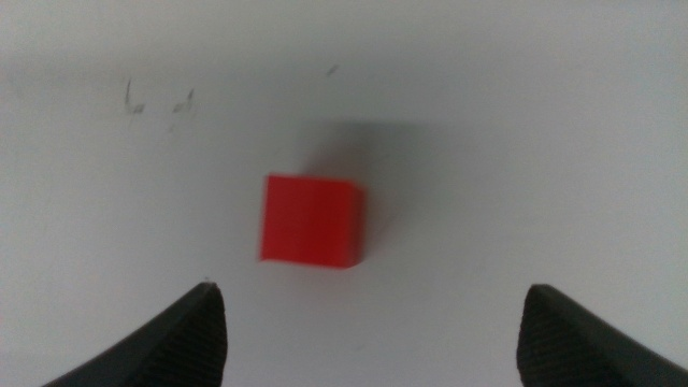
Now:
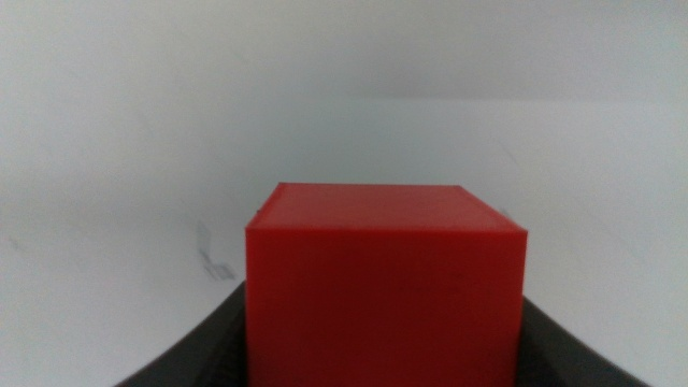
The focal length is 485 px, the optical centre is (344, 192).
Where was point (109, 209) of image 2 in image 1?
[88, 65]
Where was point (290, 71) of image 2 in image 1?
out of view
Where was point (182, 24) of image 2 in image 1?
out of view
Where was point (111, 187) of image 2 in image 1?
[90, 51]
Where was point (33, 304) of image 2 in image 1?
[41, 131]
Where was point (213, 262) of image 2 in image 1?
[149, 102]
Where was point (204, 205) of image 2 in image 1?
[145, 62]
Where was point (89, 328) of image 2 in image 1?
[73, 147]
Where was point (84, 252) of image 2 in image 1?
[72, 94]
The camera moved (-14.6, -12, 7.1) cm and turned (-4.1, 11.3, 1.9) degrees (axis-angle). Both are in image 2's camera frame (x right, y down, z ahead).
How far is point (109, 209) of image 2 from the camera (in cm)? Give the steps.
In image 1: (88, 65)
Lens distortion: small
With the camera's turn undone = (88, 65) rotated by (4.1, -11.3, -1.9) degrees = (-65, 18)
Parallax in y = 18 − 209 = -191 px
Pixels from centre = 18 − 192 = -174 px
Depth = (focal length × move down − pixels from centre × move ahead) ÷ parallax = (485 × (-12) − (-174) × 7.1) ÷ (-191) = (-5820 − (-1235.4)) ÷ (-191) = -4584.6 ÷ (-191) = 24.0 cm
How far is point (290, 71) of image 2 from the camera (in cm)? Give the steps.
In image 1: out of view, so can't triangulate
Depth by eye ≈ 24.3 cm
